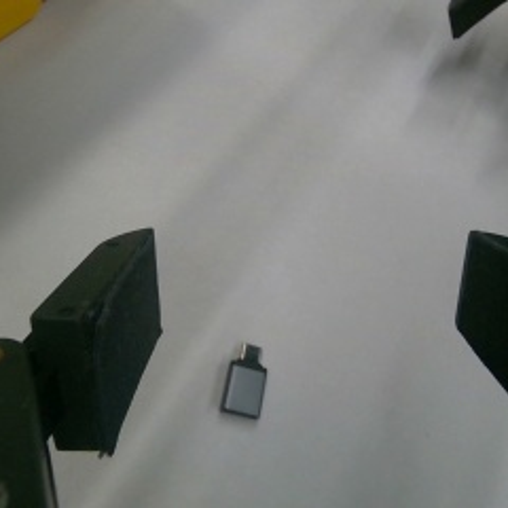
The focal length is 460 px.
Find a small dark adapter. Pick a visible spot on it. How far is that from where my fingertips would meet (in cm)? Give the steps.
Where the fingertips would meet: at (303, 262), depth ≈ 11.2 cm
Small dark adapter: at (244, 386), depth ≈ 17.0 cm
Ahead = object depth − fingertip depth = 17.0 − 11.2 = 5.8 cm
Right of the fingertips ≈ -1.7 cm
Down from the fingertips ≈ 4.7 cm
Distance = √(ahead² + right² + down²) = √(5.8² + (-1.7)² + 4.7²) = 7.7 cm
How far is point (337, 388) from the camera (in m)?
0.185
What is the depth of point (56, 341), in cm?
6.7
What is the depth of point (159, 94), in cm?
23.4
